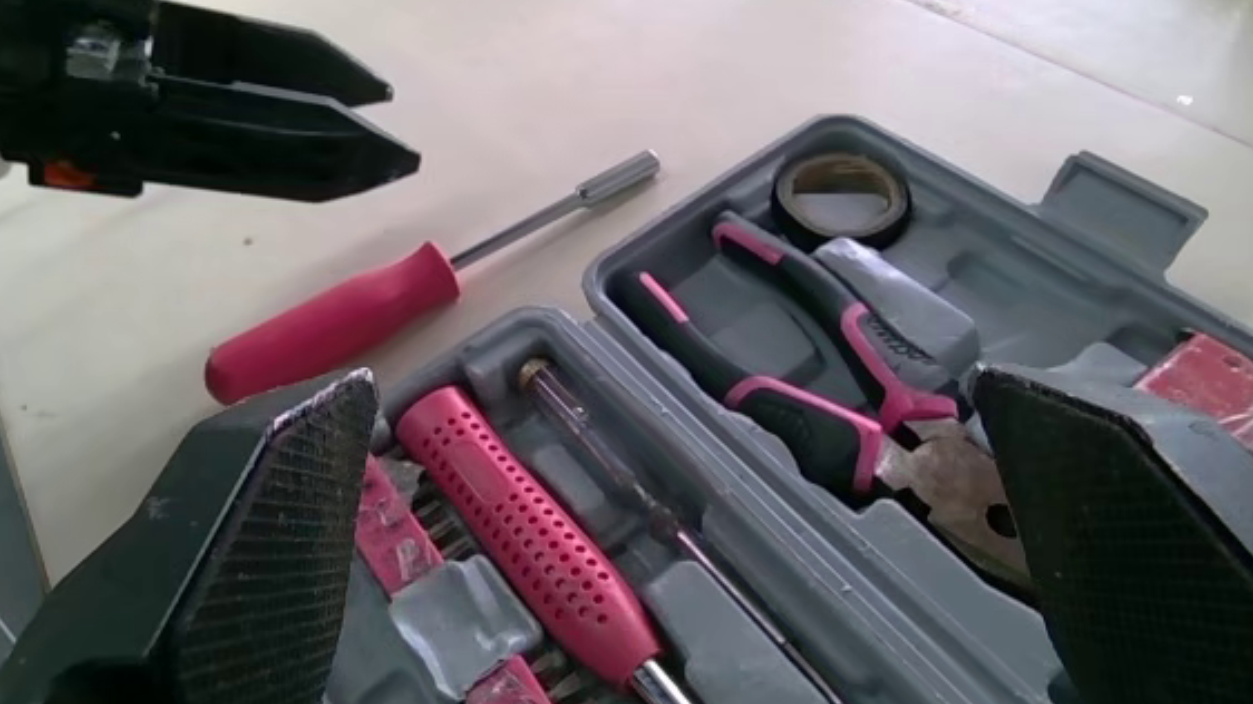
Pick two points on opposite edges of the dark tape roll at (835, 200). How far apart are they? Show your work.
Physical size ≈ 4.4 cm
Opposite edges: (772, 202), (910, 198)
Apparent size = sqrt((910 - 772)^2 + (202 - 198)^2) = 138 px
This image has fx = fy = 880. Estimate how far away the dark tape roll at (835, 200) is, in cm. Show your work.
Distance from the camera = focal length * physical size / apparent size = 880 * 4.4 / 138 = 28.1 cm
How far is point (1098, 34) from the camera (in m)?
0.337
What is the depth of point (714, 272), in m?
0.279
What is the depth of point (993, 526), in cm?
20.7
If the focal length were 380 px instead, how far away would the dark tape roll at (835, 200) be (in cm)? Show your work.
Distance from the camera = focal length * physical size / apparent size = 380 * 4.4 / 138 = 12.1 cm
